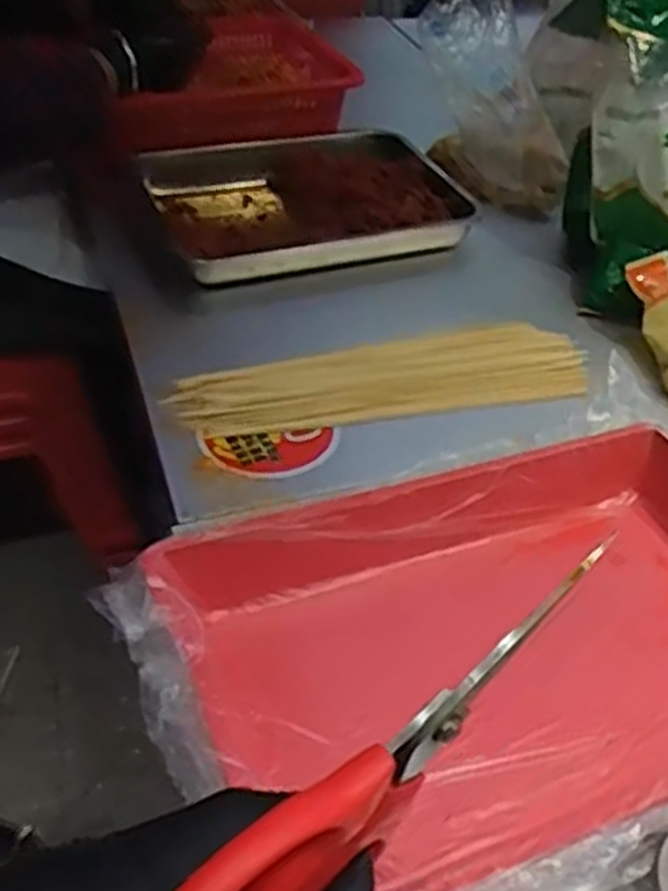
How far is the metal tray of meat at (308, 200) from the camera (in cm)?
101.2
